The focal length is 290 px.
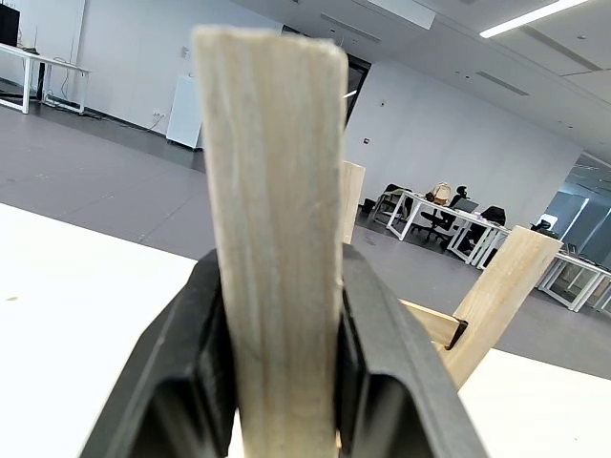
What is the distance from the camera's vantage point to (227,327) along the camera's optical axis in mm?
63

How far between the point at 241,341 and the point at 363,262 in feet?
0.112

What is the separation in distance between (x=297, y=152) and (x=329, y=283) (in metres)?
0.027

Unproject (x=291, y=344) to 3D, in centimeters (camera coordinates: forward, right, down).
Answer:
(6.2, -0.2, 2.3)

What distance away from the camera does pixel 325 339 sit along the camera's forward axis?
0.062 metres

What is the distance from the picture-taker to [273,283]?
0.059 meters

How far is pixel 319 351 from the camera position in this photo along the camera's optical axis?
6.3 cm

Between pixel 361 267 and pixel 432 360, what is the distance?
25 mm

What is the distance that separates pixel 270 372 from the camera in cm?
6.5

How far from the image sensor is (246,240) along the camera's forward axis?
58 mm

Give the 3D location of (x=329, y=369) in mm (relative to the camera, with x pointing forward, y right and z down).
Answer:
(64, 6, 29)

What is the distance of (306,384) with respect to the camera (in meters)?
0.065

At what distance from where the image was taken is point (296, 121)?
54 millimetres

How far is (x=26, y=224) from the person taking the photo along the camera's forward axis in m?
0.359

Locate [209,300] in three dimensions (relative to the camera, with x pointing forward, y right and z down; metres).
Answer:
(0.062, -0.020, 0.013)
